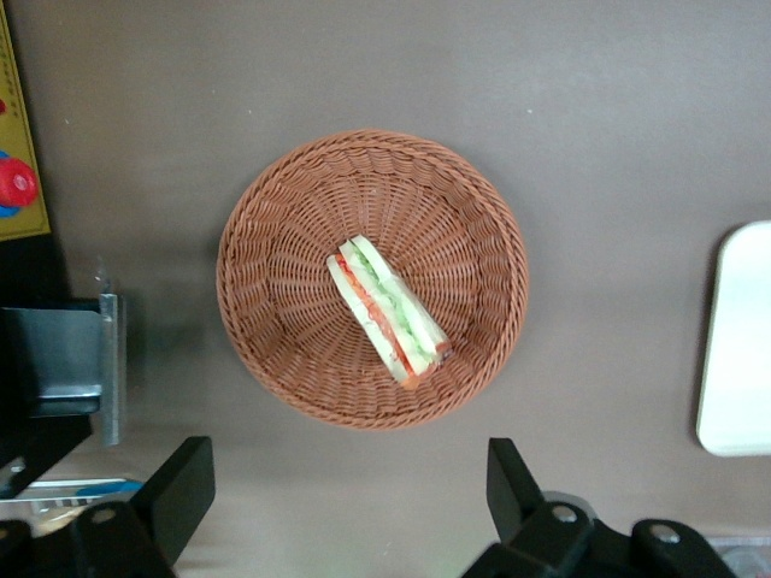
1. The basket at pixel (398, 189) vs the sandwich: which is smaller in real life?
The sandwich.
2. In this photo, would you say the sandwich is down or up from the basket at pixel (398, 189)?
Down.
